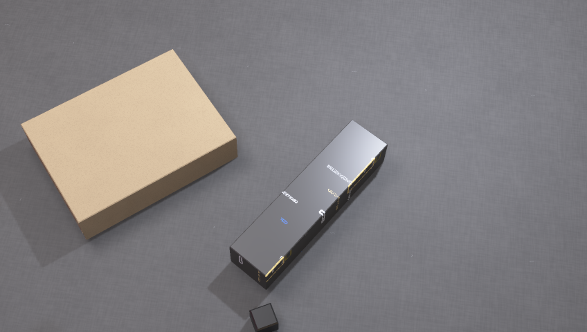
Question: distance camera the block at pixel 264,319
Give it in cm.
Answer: 77.3 centimeters

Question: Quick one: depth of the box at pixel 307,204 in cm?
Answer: 81.3 centimeters

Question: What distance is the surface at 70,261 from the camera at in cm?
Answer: 81.8 centimeters

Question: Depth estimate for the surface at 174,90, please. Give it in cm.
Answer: 86.8 centimeters

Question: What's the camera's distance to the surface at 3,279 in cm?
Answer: 80.8 centimeters

